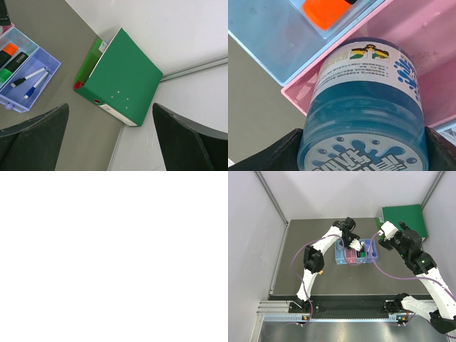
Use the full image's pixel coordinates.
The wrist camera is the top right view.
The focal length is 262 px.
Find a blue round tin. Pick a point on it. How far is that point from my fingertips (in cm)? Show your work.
Where the fingertips would meet: pixel (363, 135), depth ≈ 14.9 cm
Blue round tin: pixel (363, 116), depth ≈ 10.8 cm
Ahead = object depth - fingertip depth = 10.8 - 14.9 = -4.1 cm
Right of the fingertips ≈ 0.0 cm
Down from the fingertips ≈ -1.3 cm
Total distance = √(ahead² + right² + down²) = √((-4.1)² + 0.0² + (-1.3)²) = 4.3 cm
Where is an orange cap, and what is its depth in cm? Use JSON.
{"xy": [326, 4], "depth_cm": 18.6}
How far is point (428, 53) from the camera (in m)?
0.201
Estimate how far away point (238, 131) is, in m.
0.362
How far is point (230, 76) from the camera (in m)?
0.297
